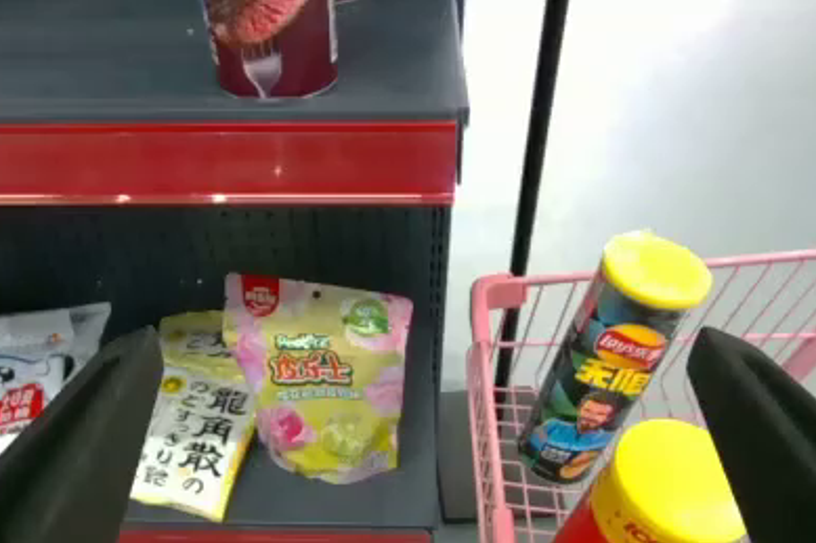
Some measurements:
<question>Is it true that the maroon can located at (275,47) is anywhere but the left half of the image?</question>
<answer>no</answer>
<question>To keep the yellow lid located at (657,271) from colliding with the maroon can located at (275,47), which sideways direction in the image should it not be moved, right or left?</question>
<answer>left</answer>
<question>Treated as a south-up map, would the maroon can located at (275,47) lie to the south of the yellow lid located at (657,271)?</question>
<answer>yes</answer>
